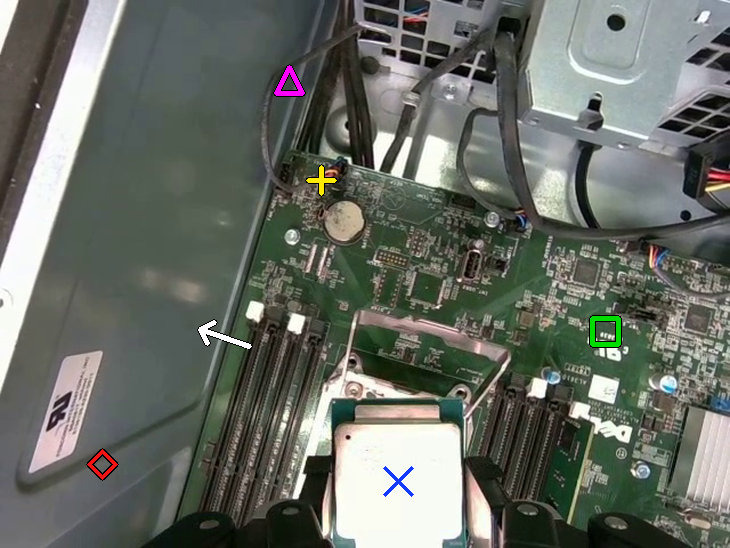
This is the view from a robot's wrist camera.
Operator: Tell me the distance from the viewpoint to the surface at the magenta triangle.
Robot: 213 mm.
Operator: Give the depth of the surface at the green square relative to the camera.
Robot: 221 mm.
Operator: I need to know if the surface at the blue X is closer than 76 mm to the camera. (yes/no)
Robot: No.
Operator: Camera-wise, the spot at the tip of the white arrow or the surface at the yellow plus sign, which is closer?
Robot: The spot at the tip of the white arrow.
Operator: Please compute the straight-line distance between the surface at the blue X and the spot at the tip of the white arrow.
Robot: 105 mm.
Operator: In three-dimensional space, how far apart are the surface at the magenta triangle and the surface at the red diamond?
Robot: 175 mm.
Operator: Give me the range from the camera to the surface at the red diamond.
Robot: 144 mm.
